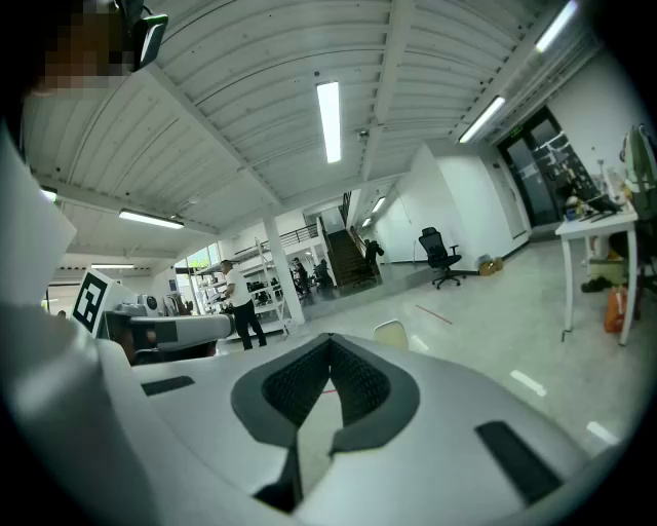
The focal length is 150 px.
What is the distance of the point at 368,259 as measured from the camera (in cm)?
401.2

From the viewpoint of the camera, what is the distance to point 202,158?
149.5 cm

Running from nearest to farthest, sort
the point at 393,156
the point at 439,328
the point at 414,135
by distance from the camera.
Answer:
the point at 439,328 < the point at 414,135 < the point at 393,156

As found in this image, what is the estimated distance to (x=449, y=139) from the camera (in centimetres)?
231.2

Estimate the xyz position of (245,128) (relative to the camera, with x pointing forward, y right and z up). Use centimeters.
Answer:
(140.3, -102.8, 159.2)

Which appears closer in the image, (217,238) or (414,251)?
(217,238)

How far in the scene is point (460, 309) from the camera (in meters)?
1.539

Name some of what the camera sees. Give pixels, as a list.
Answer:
- bin (390,335)
- white table (607,221)
- person (241,304)

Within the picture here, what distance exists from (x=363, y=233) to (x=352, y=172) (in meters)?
2.714

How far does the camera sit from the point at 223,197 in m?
2.487

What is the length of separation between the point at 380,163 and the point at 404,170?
81.0 cm

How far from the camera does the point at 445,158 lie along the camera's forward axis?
92.12 inches

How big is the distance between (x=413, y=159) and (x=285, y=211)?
3197mm

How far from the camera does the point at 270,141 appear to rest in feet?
5.685

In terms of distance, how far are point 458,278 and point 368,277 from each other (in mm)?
2399

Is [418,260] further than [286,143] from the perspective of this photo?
Yes

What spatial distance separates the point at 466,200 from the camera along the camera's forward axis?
2.287 meters

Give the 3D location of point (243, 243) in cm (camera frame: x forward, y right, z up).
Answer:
(563.8, -342.8, 64.6)
